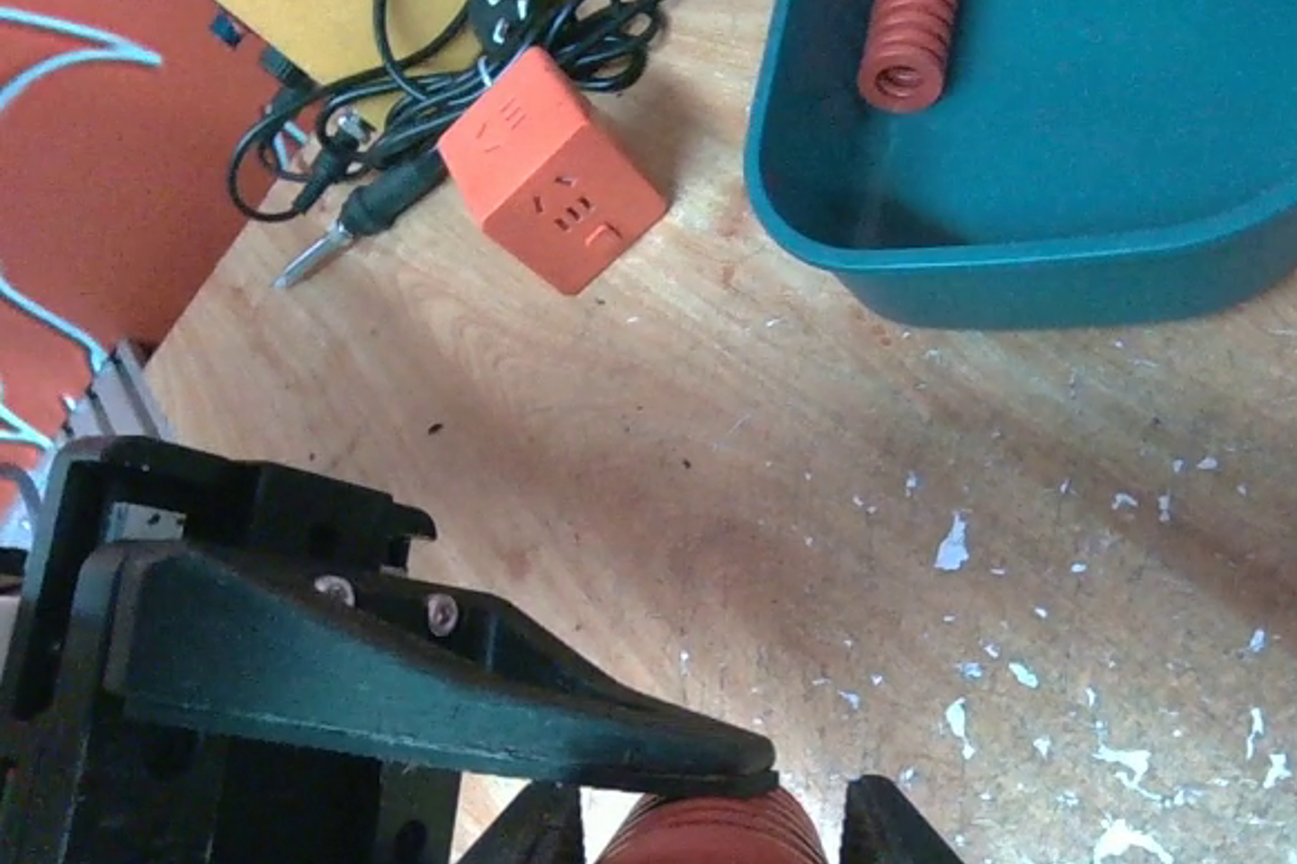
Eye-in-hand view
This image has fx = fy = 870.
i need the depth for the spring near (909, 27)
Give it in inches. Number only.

11.5

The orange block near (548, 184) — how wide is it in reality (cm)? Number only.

8.0

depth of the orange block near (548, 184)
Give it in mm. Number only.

326

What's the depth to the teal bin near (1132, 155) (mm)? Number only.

268

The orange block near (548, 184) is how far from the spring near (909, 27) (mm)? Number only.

139

